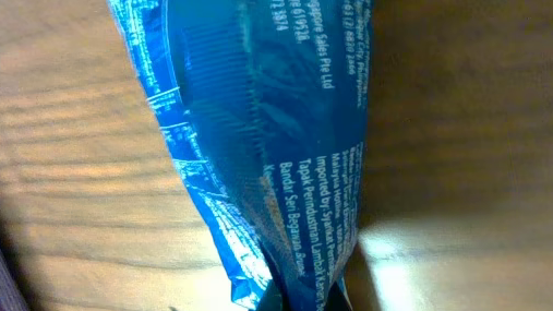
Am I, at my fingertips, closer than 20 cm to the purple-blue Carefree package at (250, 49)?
Yes.

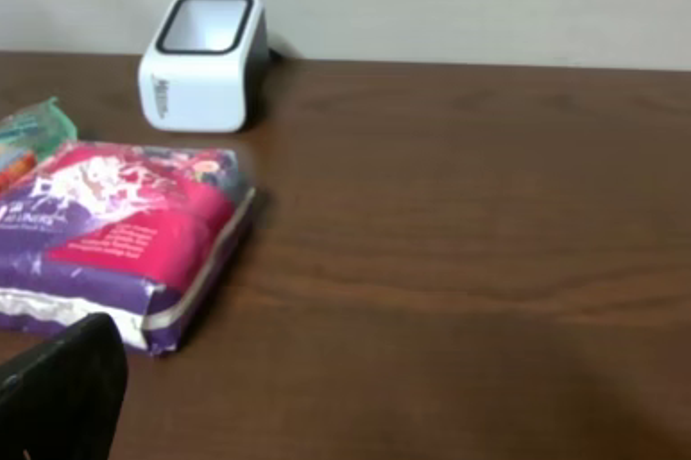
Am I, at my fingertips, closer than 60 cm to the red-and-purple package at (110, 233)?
Yes.

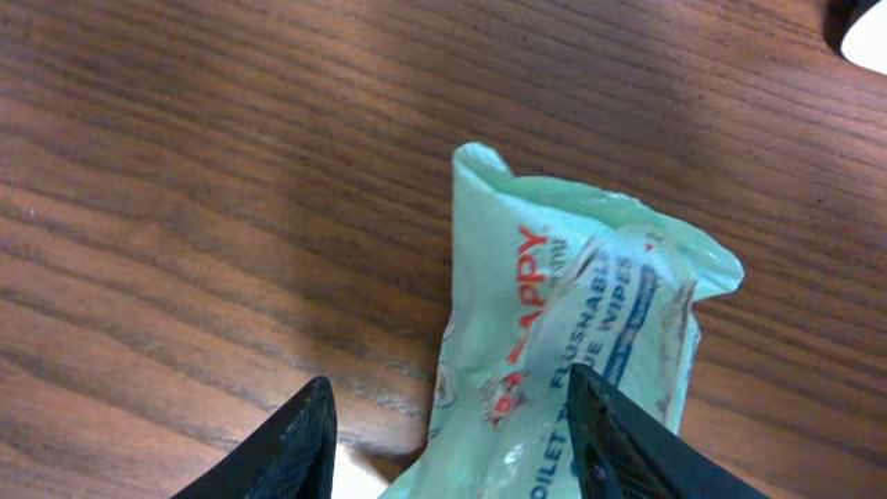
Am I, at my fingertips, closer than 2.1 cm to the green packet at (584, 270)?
No.

